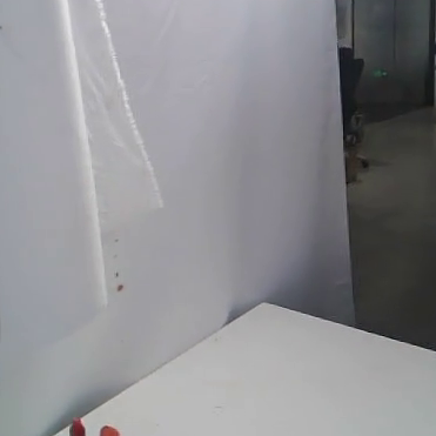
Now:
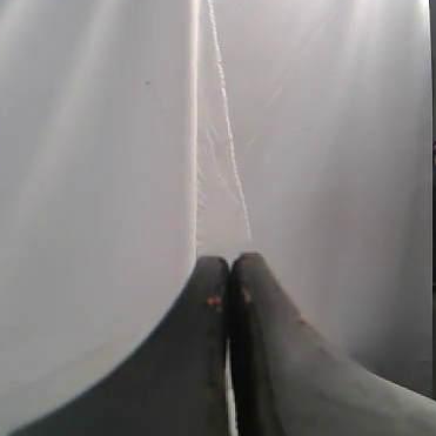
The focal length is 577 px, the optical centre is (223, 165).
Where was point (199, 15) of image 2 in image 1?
out of view
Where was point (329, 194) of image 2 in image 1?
[239, 132]
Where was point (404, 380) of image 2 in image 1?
[327, 305]
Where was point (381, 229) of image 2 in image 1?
[294, 159]
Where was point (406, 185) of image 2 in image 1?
[313, 106]
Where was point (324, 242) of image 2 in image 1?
[239, 186]
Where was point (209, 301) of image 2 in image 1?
on the gripper
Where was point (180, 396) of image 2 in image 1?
on the gripper
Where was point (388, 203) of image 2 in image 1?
[298, 130]
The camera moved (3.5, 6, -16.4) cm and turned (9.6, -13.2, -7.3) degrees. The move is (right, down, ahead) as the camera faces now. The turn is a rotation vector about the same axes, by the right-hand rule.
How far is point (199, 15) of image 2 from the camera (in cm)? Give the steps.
In image 1: out of view, so can't triangulate
Estimated depth ~ 81.6 cm
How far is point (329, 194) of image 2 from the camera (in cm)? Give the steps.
In image 1: (239, 132)
Lens distortion: small
With the camera's turn undone = (239, 132) rotated by (-9.6, 13.2, 7.3) degrees = (374, 241)
Parallax in y = 241 - 194 = 47 px
Pixels from centre = 241 - 165 = 76 px
Depth = (focal length * move down - pixels from centre * move ahead) / parallax = (577 * 6 - 76 * (-16.4)) / 47 = (3462 - (-1246.4)) / 47 = 4708.4 / 47 = 100.2 cm
